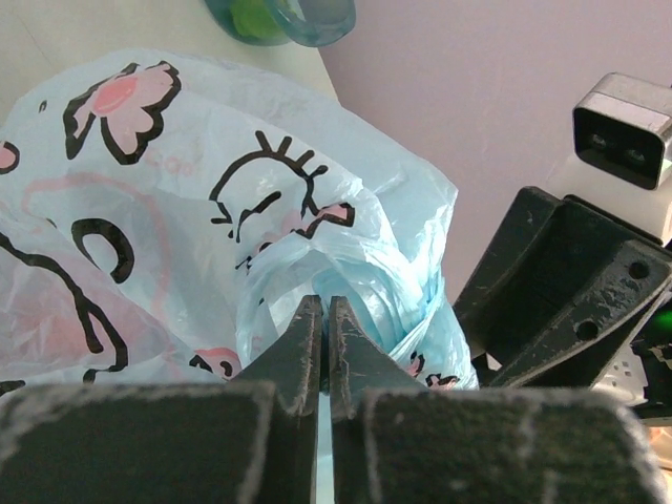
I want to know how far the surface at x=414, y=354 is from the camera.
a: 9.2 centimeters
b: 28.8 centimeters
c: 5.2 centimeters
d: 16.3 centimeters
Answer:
d: 16.3 centimeters
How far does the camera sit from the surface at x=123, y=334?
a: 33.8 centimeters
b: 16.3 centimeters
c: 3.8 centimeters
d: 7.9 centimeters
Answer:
b: 16.3 centimeters
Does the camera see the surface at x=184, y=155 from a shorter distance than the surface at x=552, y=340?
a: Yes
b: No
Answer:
a: Yes
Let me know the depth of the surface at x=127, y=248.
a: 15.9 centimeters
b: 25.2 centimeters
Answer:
a: 15.9 centimeters
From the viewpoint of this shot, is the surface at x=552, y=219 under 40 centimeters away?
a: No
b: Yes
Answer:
b: Yes
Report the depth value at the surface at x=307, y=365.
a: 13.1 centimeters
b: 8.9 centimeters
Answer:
b: 8.9 centimeters
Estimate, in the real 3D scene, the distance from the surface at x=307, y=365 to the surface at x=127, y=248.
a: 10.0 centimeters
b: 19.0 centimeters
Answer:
a: 10.0 centimeters
